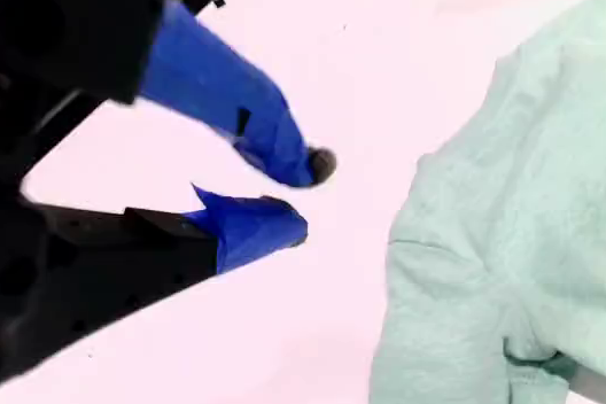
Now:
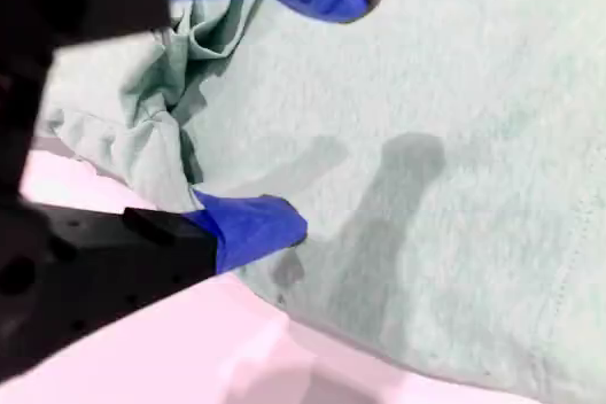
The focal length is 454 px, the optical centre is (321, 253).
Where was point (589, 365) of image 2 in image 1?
out of view
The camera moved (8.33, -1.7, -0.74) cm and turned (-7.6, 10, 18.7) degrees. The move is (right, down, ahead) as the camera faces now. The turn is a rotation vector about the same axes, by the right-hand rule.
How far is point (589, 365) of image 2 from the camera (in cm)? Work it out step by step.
In image 1: out of view, so can't triangulate
Depth by eye ≈ 7.9 cm
